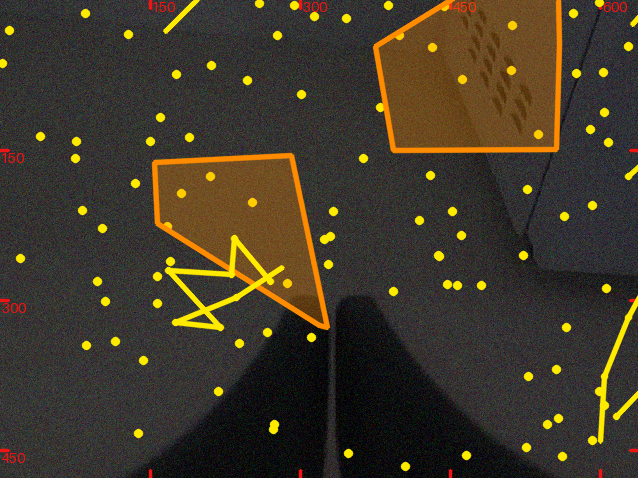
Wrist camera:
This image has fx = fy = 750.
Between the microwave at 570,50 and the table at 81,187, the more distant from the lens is the table.
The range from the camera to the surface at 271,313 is 39 centimeters.
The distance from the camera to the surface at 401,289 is 41 centimeters.
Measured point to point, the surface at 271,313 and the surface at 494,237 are 16 centimeters apart.
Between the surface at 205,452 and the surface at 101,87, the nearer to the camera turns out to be the surface at 205,452.
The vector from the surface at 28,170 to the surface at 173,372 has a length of 20 centimeters.
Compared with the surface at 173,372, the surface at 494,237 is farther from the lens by 11 centimeters.
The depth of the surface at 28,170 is 47 centimeters.
